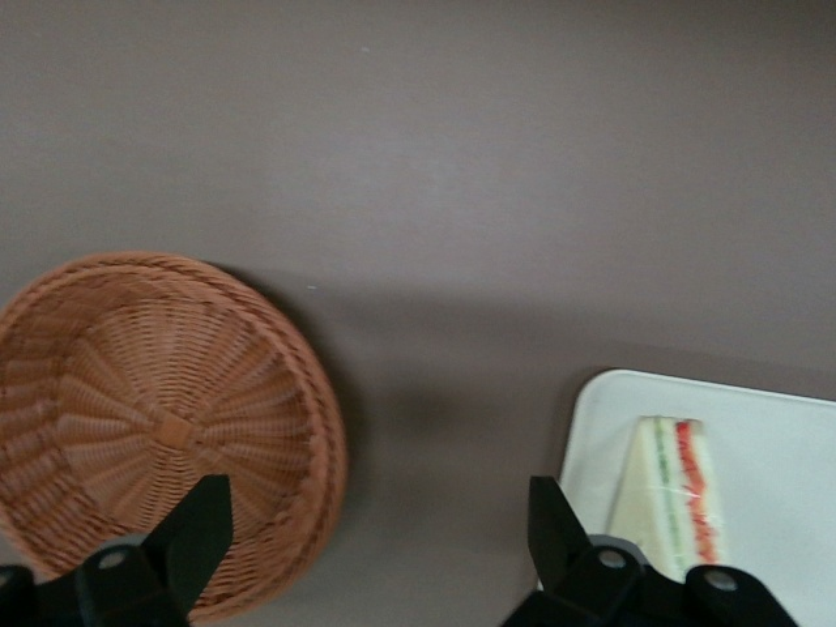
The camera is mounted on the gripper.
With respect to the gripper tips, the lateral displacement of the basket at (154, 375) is 8 in to the left.
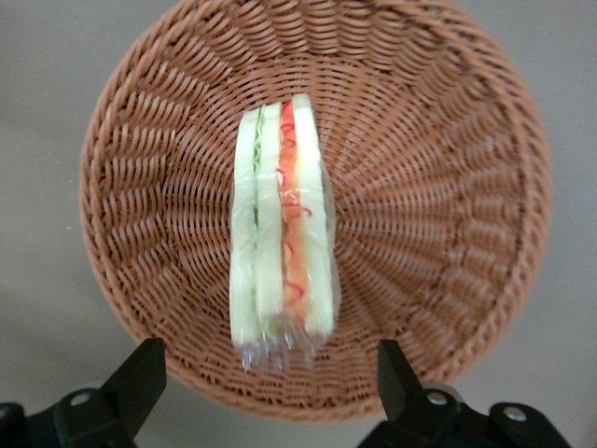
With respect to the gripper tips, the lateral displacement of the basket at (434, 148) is 4 in to the right.
